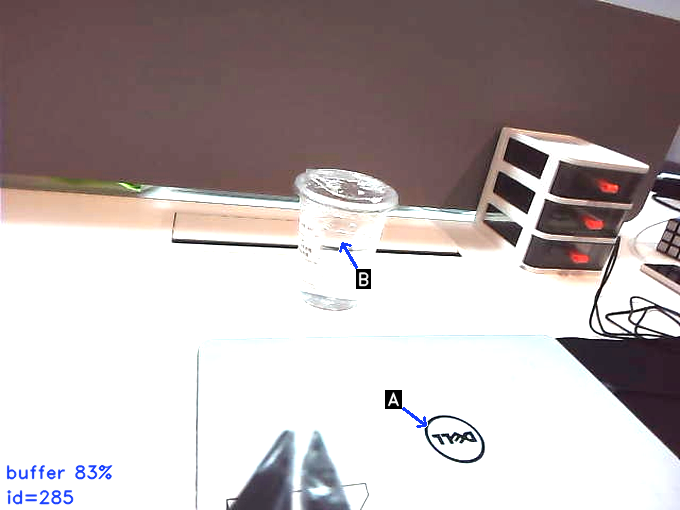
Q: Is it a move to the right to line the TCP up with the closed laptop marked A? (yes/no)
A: Yes
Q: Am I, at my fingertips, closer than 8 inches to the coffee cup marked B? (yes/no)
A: No
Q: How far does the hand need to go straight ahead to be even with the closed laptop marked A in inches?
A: 6.4 inches
